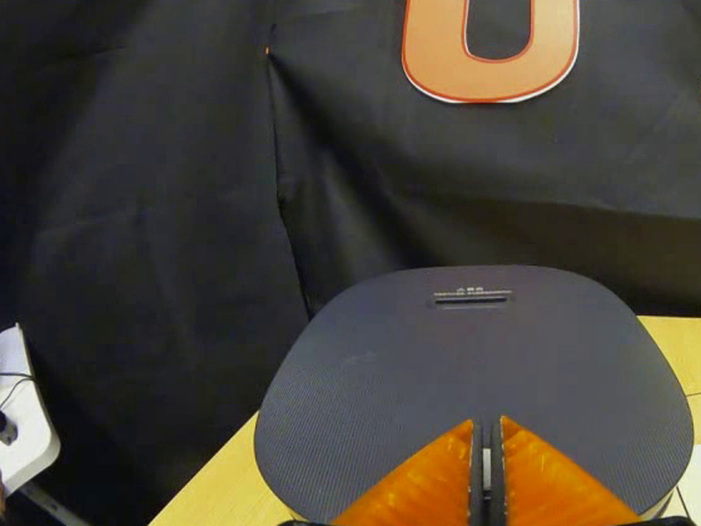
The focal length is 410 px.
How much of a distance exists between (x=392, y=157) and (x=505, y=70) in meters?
0.230

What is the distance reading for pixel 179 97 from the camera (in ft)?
2.099

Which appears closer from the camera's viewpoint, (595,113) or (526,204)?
(595,113)

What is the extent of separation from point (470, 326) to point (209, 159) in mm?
656

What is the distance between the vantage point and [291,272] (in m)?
0.826

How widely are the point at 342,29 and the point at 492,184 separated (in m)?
0.407

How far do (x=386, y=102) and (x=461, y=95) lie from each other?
0.125 meters

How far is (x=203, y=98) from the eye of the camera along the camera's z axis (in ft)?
2.164

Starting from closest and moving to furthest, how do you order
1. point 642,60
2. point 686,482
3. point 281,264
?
point 686,482
point 642,60
point 281,264

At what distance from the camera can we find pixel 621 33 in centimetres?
33.4

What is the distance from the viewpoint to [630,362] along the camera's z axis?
0.143 meters

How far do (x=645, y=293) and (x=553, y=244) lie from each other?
0.548ft

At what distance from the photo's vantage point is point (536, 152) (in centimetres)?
46.8

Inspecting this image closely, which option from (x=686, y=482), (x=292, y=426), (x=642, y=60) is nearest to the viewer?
(x=292, y=426)

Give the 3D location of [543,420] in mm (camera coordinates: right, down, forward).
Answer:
(72, 73, 134)

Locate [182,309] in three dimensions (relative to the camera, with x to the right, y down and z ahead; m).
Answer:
(-0.352, 0.103, 0.755)

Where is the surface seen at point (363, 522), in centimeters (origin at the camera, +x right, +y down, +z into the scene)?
(-0.4, 7.6, 8.4)

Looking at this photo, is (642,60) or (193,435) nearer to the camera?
(642,60)

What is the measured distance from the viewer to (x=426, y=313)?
0.222 metres

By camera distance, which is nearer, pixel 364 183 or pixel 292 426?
pixel 292 426

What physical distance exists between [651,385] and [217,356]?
2.677 feet

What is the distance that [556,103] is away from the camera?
427 millimetres

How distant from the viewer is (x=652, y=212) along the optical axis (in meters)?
0.396
